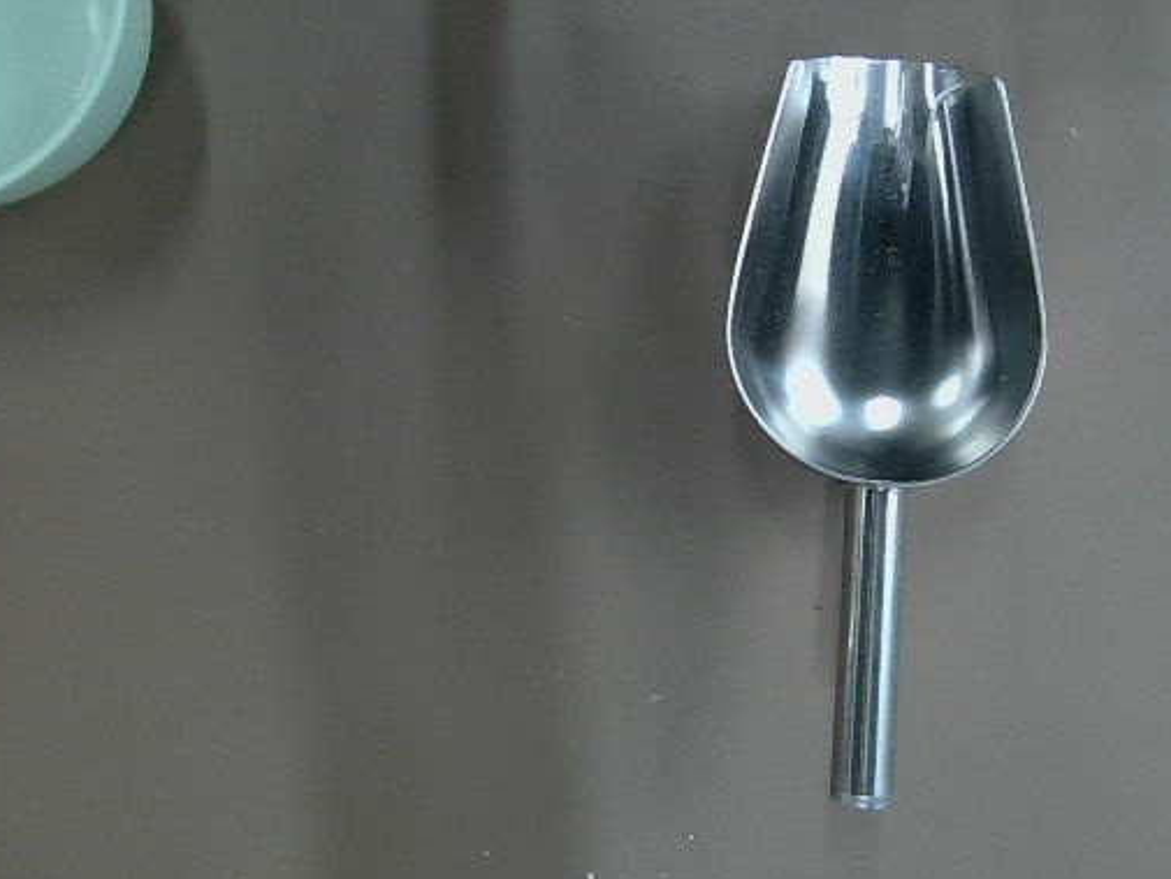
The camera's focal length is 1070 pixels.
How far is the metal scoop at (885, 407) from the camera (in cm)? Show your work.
True span ≈ 23.6 cm
Edge pixels: (885, 59), (885, 805)
Span in the image = 805 - 59 = 746 px
Depth = focal length × true span / span in the image = 1070 × 23.6 / 746 = 33.8 cm
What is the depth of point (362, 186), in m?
0.36
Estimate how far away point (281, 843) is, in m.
0.37
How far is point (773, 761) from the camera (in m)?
0.37
